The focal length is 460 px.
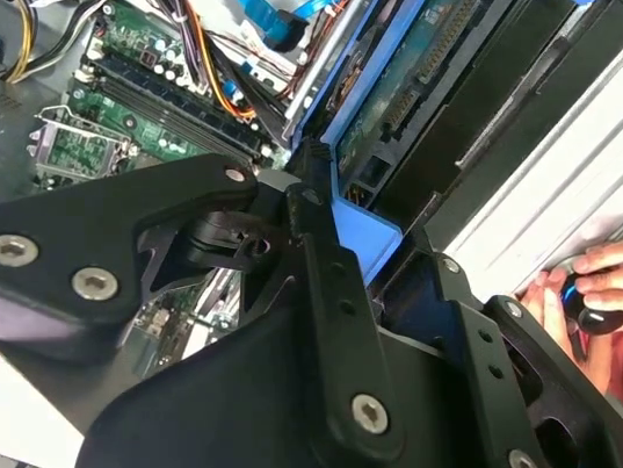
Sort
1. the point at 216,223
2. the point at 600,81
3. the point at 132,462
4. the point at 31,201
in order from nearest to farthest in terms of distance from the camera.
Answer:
the point at 132,462, the point at 31,201, the point at 216,223, the point at 600,81

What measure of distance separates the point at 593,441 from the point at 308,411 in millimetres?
62

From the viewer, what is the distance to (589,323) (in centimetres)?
41.9

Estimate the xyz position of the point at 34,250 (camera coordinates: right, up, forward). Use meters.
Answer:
(-0.039, -0.002, 0.066)

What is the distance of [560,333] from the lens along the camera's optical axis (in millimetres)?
410

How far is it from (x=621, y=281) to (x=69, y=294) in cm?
44.1

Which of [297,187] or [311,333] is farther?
[297,187]

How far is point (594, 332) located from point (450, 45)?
405 mm

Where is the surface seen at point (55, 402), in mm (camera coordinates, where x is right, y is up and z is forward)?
(-33, -21, 60)

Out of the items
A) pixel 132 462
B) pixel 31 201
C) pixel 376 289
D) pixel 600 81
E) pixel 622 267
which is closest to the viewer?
pixel 132 462

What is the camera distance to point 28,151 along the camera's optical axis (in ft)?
1.211

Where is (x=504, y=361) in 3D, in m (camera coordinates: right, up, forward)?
(0.037, -0.024, 0.087)

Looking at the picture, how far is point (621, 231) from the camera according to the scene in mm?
430

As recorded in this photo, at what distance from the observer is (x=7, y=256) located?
0.208 feet

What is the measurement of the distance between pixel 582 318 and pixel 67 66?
0.495 metres

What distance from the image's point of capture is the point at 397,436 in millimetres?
62

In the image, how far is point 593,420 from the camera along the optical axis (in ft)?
0.298

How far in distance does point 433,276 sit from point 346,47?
131 millimetres

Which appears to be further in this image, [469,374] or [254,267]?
[254,267]

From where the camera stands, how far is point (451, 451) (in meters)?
0.072

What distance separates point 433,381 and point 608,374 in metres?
0.485

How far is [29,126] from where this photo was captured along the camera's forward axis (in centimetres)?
34.7

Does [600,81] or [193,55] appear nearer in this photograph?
[193,55]
